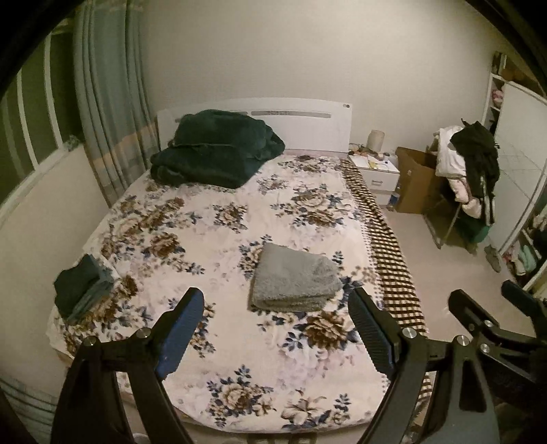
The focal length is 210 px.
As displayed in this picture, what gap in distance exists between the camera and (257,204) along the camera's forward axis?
3.801ft

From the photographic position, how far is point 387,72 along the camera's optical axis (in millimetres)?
1288

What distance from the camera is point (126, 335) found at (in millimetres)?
576

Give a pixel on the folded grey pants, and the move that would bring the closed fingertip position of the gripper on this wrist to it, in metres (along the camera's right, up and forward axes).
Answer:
[294, 277], offset (0.071, -0.130, 0.581)

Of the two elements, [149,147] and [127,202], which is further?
[149,147]

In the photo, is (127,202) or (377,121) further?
(377,121)

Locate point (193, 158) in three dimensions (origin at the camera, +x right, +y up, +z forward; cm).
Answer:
(-54.9, 48.6, 127.9)

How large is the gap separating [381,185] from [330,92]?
0.98 meters

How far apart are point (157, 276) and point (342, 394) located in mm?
847

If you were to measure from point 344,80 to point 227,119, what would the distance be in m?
1.09

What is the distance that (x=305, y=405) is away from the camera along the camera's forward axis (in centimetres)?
46.7

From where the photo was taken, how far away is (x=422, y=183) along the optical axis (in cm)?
161.8

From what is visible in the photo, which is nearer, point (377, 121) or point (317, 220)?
point (317, 220)

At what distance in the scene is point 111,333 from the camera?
563 millimetres

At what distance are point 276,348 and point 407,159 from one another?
198.8 centimetres

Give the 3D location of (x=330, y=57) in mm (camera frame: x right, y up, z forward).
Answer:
(483, 1486, 1277)

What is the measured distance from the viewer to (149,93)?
1.43 meters

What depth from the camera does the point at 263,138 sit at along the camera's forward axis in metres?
1.54
